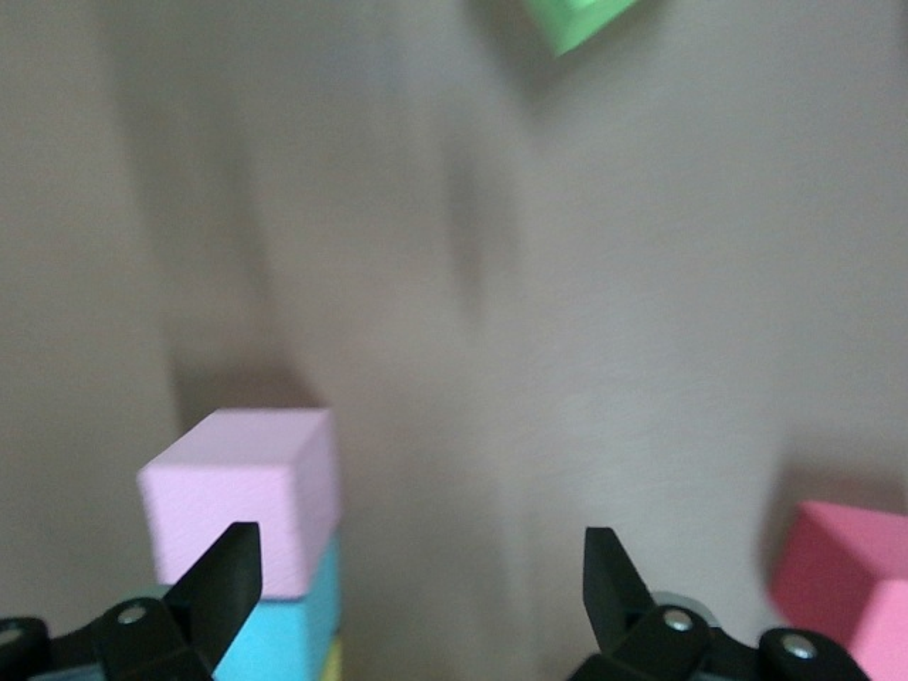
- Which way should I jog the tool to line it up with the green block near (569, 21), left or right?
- right
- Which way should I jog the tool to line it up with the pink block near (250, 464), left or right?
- left
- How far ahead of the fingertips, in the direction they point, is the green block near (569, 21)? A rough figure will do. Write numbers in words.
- forty-two millimetres
